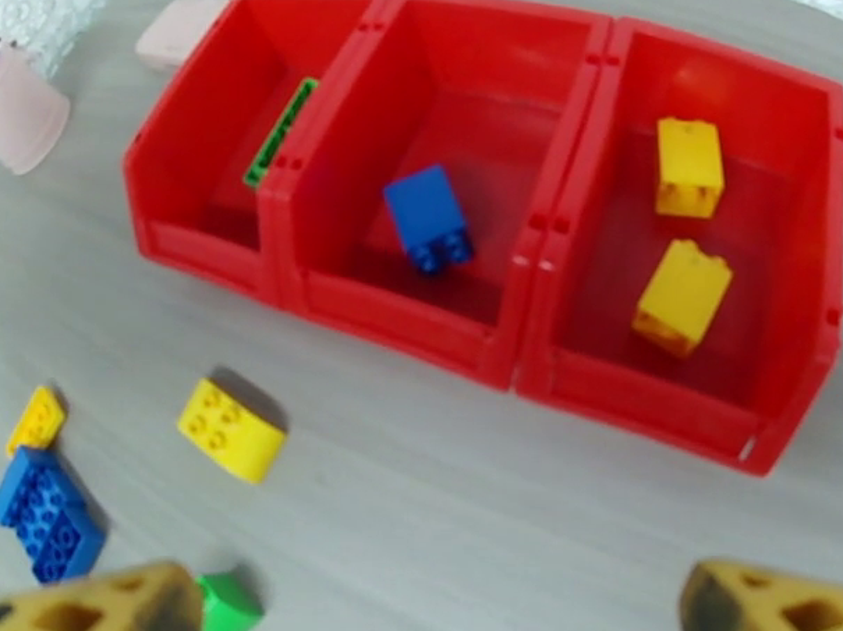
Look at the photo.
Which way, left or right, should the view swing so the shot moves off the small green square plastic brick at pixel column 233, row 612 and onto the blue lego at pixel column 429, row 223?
right

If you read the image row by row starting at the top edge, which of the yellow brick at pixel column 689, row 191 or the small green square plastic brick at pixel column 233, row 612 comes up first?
the yellow brick

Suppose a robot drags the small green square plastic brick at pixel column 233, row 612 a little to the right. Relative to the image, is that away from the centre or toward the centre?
toward the centre

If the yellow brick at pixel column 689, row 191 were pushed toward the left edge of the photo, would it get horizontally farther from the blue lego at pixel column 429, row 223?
no

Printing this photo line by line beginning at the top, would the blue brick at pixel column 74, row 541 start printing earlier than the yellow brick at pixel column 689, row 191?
no

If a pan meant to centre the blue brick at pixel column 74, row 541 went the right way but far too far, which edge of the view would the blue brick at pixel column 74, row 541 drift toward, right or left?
right

